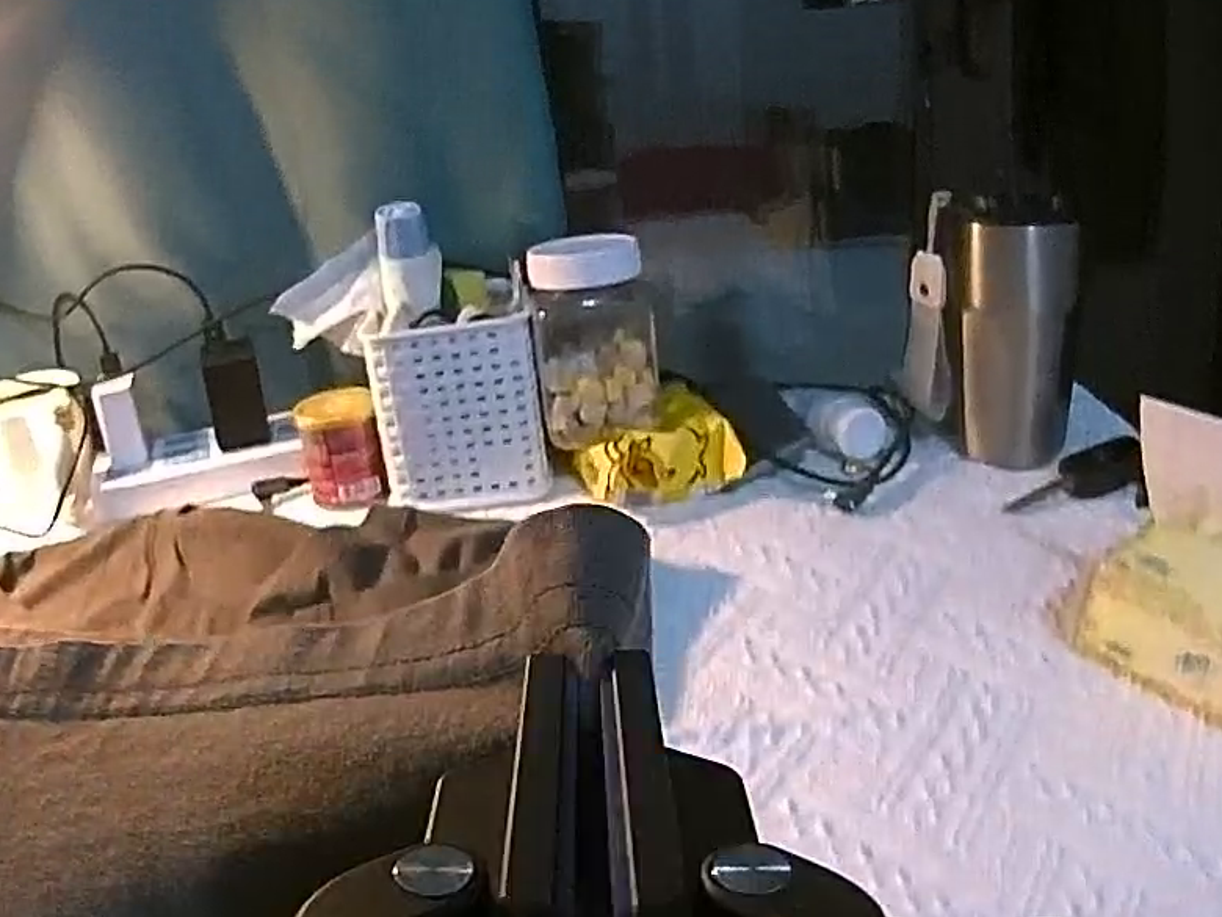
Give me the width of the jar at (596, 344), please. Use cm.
approx. 6.8 centimeters
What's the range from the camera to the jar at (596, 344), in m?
approx. 0.543 meters
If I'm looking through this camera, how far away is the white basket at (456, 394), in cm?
approx. 54.5 centimeters
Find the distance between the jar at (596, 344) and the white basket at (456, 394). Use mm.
approx. 84 millimeters
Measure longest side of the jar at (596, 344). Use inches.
approx. 4.5 inches
